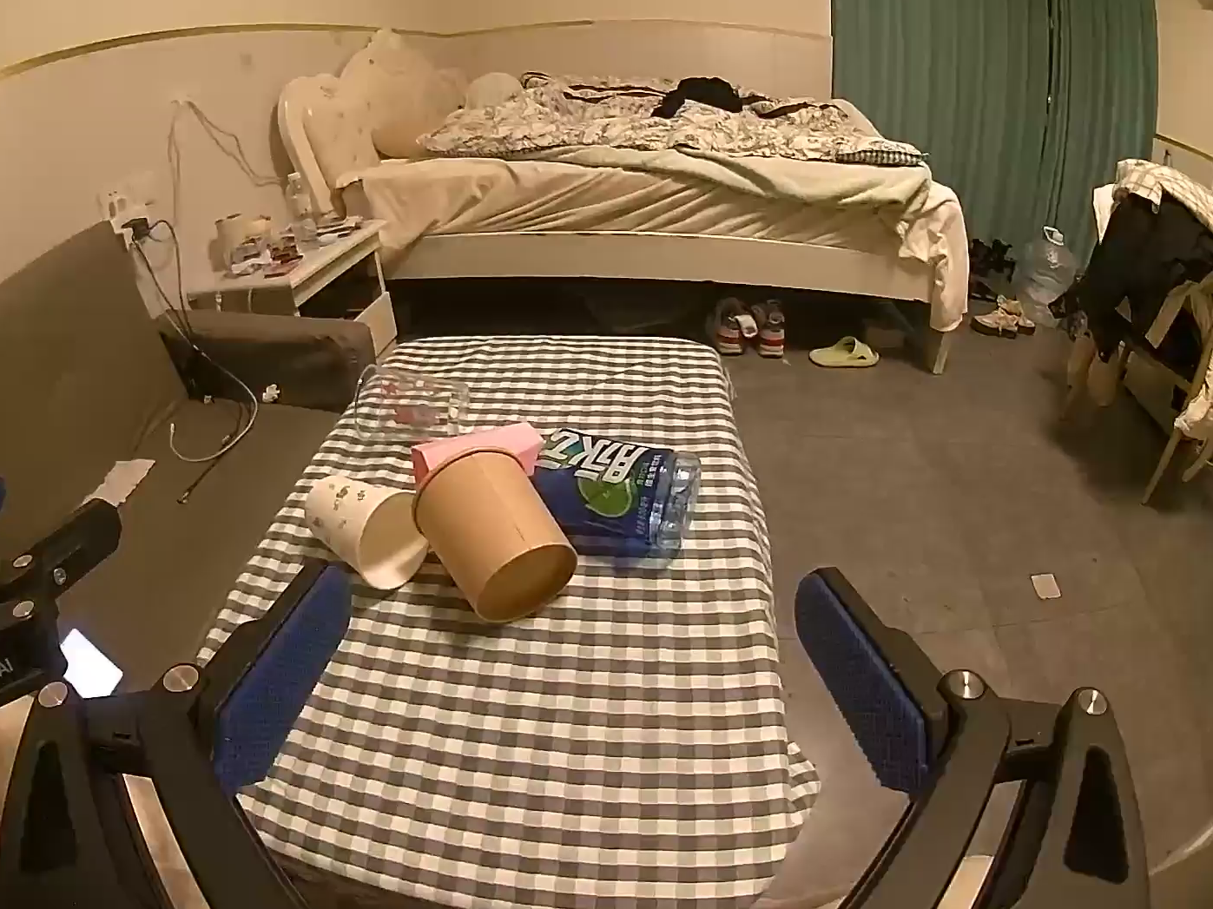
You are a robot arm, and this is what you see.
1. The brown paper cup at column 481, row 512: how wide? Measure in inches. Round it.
3
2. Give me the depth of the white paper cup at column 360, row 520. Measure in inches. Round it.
13
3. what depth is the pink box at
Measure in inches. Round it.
17
